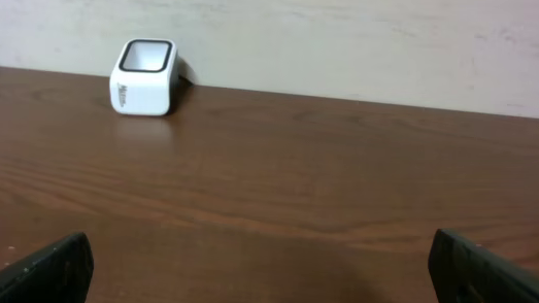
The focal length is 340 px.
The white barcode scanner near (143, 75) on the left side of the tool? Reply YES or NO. YES
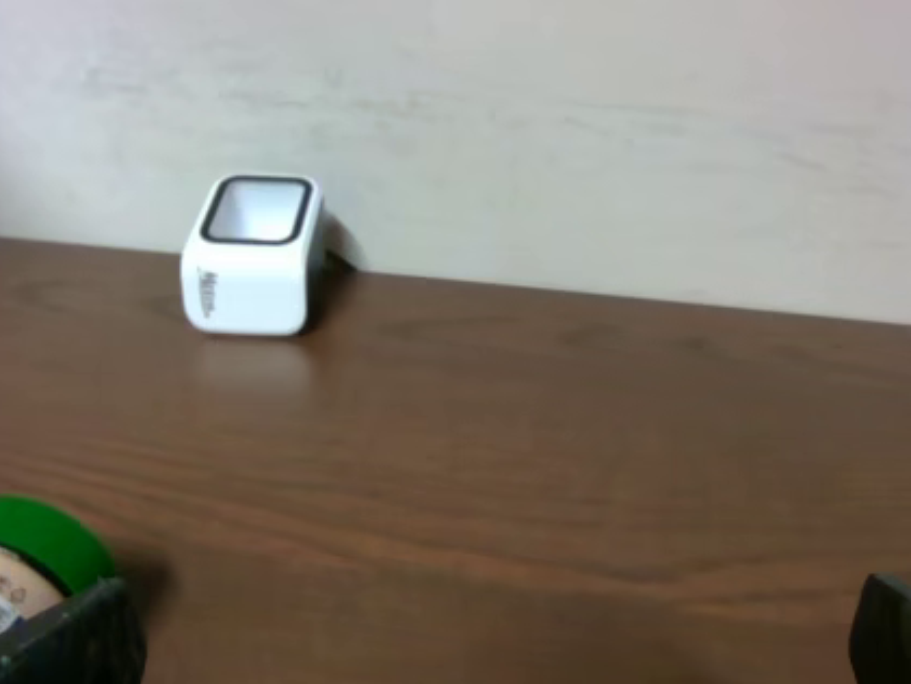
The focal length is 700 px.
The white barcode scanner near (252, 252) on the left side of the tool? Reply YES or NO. YES
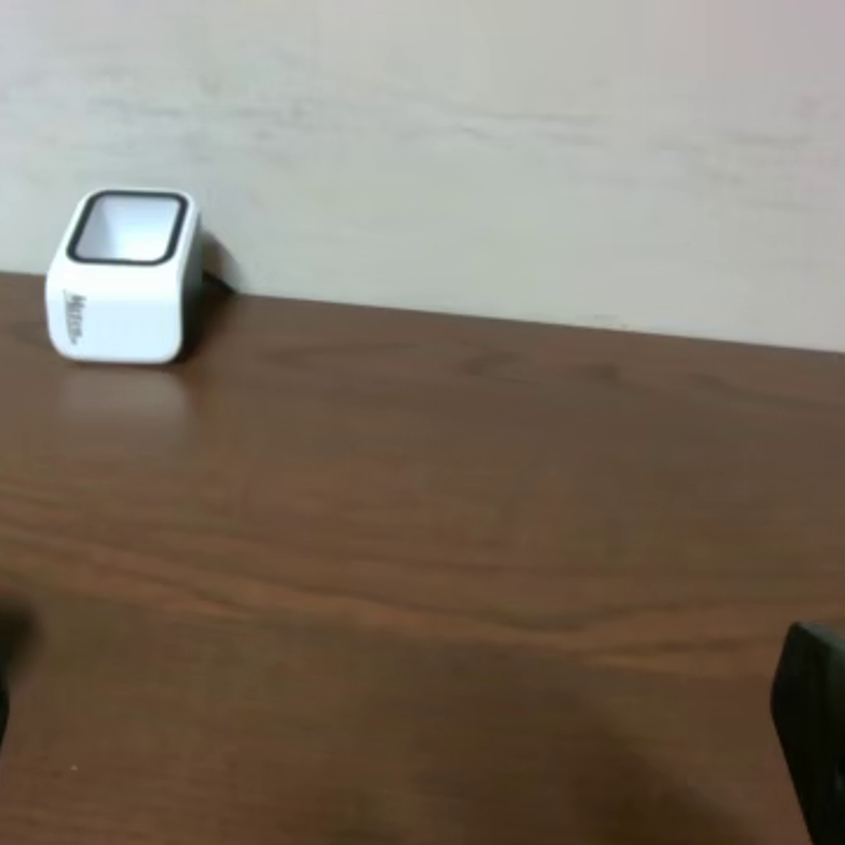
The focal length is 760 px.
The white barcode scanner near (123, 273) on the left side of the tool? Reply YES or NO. YES
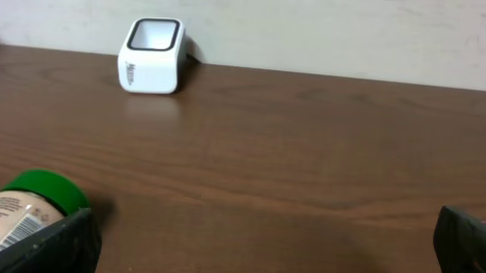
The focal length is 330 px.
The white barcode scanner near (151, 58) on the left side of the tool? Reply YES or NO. YES
